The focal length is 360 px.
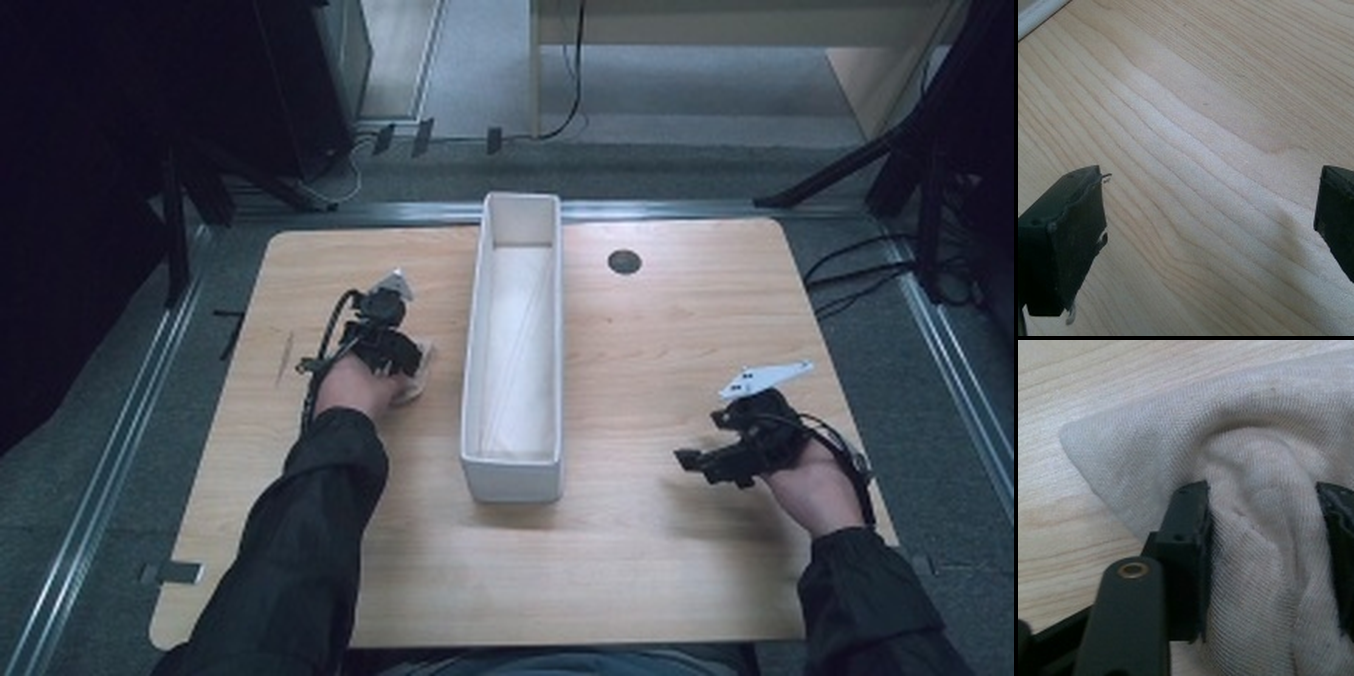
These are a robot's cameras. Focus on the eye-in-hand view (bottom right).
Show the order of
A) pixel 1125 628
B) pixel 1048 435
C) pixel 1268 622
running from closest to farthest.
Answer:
pixel 1125 628, pixel 1268 622, pixel 1048 435

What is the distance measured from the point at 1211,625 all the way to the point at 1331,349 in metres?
0.092

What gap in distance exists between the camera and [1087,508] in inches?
4.83

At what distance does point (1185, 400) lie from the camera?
3.54 inches

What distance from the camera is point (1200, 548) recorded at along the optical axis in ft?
0.249

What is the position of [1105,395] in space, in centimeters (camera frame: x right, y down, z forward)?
(-2.6, -3.6, 12.1)

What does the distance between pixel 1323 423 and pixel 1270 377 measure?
17 millimetres

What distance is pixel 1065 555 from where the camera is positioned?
0.124 meters

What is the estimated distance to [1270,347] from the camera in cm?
11.3

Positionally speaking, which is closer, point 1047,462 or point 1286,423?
point 1286,423

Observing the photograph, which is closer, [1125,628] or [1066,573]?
[1125,628]

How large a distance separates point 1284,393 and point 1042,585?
0.098 metres

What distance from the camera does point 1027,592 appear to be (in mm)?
126

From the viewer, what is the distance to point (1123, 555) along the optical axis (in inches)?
4.78

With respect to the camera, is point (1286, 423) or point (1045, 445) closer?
point (1286, 423)

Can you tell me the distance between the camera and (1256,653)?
0.263 ft

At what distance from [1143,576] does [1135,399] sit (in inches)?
2.75

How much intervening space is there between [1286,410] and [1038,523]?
0.087 meters

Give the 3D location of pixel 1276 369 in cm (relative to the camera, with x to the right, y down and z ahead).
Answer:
(2.3, -3.5, 8.8)

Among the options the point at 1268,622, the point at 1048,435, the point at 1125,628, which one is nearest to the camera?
the point at 1125,628

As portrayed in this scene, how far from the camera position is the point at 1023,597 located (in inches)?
4.97

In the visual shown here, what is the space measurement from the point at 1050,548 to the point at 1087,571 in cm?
1.4

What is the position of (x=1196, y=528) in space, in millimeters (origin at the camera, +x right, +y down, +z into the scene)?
(2, 4, 77)
